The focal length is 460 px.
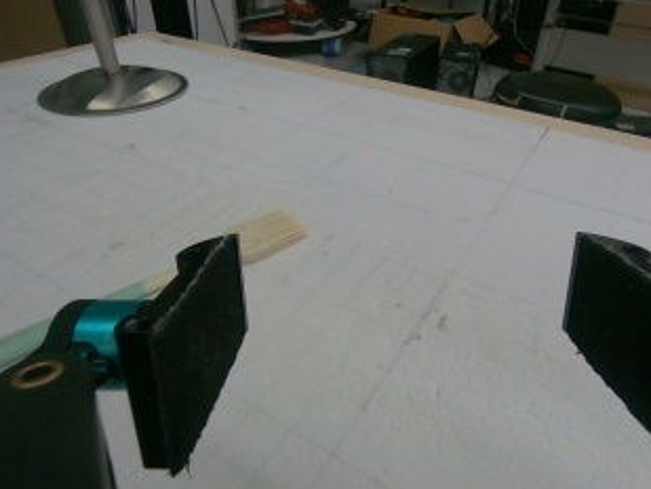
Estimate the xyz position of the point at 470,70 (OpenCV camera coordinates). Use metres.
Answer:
(0.557, -0.665, 1.711)

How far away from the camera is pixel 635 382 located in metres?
0.076

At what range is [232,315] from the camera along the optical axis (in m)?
0.098

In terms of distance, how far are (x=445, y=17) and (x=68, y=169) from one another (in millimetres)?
2861

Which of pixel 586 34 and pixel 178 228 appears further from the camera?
pixel 586 34

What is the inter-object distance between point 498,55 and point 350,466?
296.1 cm

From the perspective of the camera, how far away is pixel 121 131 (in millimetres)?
426

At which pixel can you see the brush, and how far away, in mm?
(70, 313), 81 mm

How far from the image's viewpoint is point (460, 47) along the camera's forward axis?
1.842 meters

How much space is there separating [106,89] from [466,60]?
1534mm

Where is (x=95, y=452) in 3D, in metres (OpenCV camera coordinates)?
(-0.024, 0.022, 0.050)

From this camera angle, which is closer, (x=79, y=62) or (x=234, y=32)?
(x=79, y=62)

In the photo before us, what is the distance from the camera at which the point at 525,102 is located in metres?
1.079

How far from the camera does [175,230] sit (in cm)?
30.1

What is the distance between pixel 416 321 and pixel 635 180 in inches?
9.73

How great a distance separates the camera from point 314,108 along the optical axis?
468mm

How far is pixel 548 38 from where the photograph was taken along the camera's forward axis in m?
1.768

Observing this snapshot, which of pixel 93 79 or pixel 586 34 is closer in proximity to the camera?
pixel 93 79
